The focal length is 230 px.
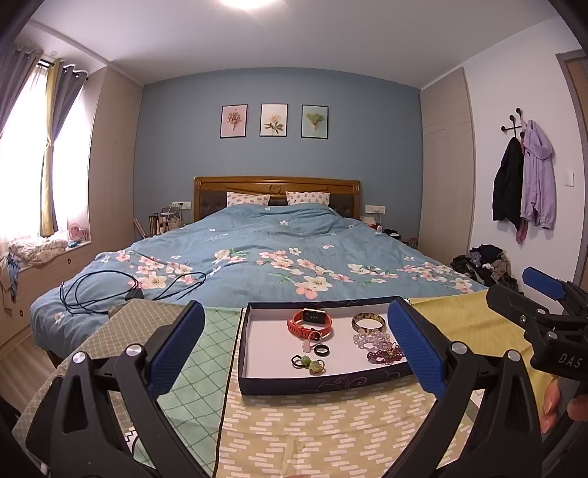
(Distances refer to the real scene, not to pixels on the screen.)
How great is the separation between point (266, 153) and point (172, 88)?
158.7 centimetres

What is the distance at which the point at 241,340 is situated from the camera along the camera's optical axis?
28.2cm

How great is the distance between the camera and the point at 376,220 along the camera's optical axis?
2.524 m

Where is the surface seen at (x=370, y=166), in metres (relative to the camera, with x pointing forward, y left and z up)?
(2.401, -0.867, 0.817)

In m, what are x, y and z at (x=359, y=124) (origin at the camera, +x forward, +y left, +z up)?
(2.298, -0.749, 1.303)

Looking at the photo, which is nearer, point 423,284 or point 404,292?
point 404,292

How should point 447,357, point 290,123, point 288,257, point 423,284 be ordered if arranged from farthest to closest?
point 290,123, point 288,257, point 423,284, point 447,357

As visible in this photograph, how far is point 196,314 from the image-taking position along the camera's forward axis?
100mm

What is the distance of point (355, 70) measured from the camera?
81.46 inches

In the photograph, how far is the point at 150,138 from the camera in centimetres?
221.6

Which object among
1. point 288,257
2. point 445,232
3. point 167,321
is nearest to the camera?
point 167,321

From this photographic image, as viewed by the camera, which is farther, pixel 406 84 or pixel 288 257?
pixel 406 84

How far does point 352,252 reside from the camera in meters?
1.210

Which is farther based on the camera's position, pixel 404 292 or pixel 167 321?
pixel 404 292

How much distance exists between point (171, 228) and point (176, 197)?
0.392m

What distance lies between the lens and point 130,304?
14.49 inches

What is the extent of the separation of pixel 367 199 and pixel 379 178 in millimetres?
295

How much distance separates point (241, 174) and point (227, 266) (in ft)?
5.914

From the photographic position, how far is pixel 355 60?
1851 mm

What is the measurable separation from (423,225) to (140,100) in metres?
3.964

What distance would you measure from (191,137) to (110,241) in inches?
59.61

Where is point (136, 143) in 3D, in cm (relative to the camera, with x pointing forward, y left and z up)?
(221.3, 201.3, 121.4)

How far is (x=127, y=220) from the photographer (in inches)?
89.03
